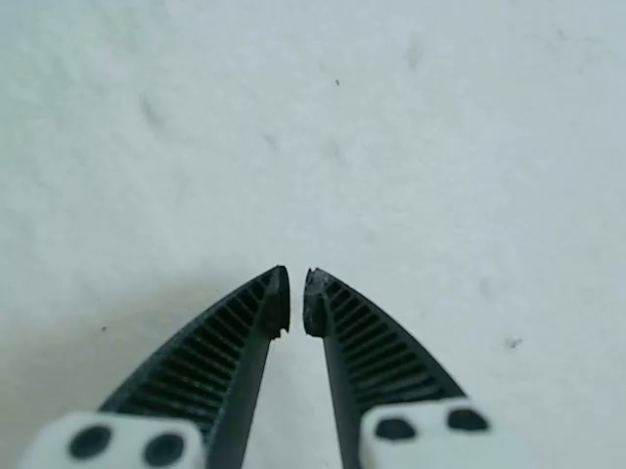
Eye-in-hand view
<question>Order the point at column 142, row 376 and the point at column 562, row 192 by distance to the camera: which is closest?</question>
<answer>point at column 142, row 376</answer>
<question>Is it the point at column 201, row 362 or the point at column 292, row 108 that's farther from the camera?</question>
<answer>point at column 292, row 108</answer>
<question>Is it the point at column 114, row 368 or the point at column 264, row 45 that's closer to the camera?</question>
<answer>point at column 114, row 368</answer>
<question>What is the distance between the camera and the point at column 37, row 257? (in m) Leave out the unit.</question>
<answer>0.135</answer>
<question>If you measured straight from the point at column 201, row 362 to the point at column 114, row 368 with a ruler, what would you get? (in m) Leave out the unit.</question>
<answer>0.054</answer>
